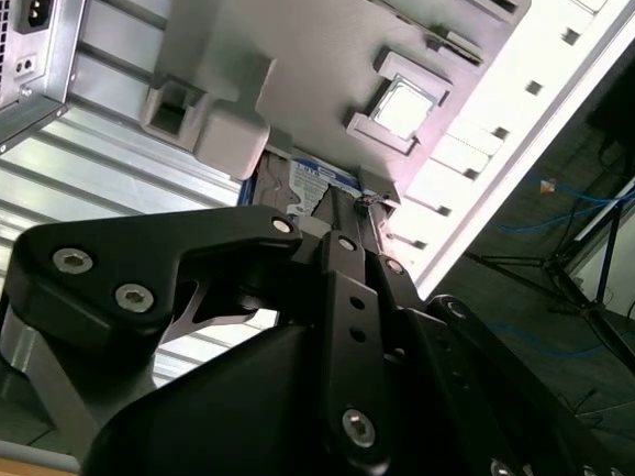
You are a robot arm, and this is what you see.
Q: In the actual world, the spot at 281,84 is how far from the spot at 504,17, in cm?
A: 15.6 cm
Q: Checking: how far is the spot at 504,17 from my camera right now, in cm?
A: 28.4 cm
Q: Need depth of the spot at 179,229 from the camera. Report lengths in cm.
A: 9.3 cm
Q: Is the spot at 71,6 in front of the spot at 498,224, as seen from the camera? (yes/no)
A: yes
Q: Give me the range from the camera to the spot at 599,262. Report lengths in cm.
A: 125.5 cm
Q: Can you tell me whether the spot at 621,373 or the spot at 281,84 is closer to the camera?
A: the spot at 281,84
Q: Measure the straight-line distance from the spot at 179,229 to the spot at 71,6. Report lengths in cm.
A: 27.5 cm
